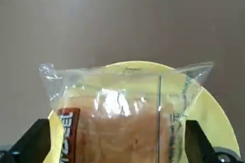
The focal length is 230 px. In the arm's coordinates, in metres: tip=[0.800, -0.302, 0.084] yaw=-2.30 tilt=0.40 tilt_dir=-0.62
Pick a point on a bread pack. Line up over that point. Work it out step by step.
Bread pack: pixel (118, 134)
Spot straight below the gripper: (119, 122)
Gap right in the image ≈ 0.000 m
Gap up in the image ≈ -0.007 m
Image right, in the arm's axes = (cos(yaw), sin(yaw)) = (cos(-2.30), sin(-2.30)) = (-0.666, -0.746)
Image up, in the arm's axes = (-sin(yaw), cos(yaw)) = (0.746, -0.666)
Move = gap right × image right + gap up × image up = 0.000 × (-0.666, -0.746) + (-0.007) × (0.746, -0.666) = (-0.005, 0.005) m
Goal = tip + move = (0.800, -0.302) + (-0.005, 0.005) = (0.795, -0.297) m
Distance to move = √((-0.005)² + 0.005²) = 0.007 m
Lined up before the move (within 0.02 m)? 0.007 < 0.02, so yes
